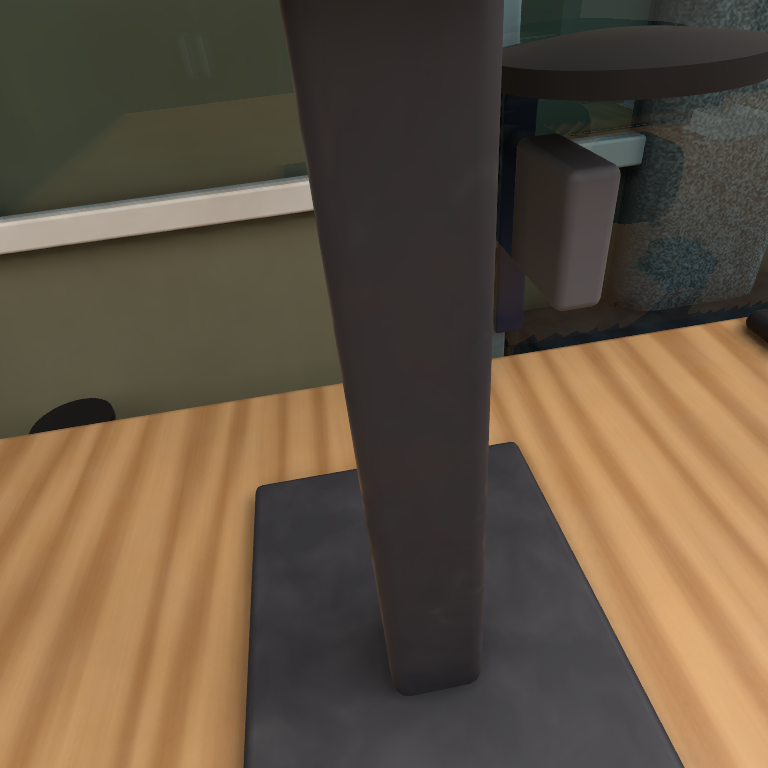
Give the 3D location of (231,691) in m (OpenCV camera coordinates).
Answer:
(-0.108, 0.217, 0.390)

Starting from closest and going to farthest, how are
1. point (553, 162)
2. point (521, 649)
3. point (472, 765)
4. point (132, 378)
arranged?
point (472, 765)
point (521, 649)
point (553, 162)
point (132, 378)

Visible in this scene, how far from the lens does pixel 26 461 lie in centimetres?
60.8

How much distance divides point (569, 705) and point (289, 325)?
661mm

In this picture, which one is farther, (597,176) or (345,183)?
(597,176)

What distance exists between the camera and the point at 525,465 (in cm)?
51.6

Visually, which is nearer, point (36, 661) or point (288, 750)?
point (288, 750)

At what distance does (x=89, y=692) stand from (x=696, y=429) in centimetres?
57.9

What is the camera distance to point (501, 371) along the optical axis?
2.176 ft

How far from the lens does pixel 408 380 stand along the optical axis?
0.209 metres

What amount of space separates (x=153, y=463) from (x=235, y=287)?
0.330 metres

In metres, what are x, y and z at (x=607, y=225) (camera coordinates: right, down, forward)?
(0.204, -0.145, 0.505)

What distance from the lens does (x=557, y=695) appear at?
35.3cm

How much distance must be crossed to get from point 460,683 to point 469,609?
0.086 meters

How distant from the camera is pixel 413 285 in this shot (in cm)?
18.6

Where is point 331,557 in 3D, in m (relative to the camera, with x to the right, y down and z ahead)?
(-0.043, 0.142, 0.452)

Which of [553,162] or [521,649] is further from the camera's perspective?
[553,162]

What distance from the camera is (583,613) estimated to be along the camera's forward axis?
395 mm

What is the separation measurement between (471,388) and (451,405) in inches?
0.42

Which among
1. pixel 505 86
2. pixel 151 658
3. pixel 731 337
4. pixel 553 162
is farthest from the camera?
pixel 731 337

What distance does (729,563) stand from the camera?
0.435 metres

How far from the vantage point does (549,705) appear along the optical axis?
34.9 centimetres

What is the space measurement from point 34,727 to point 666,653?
442mm
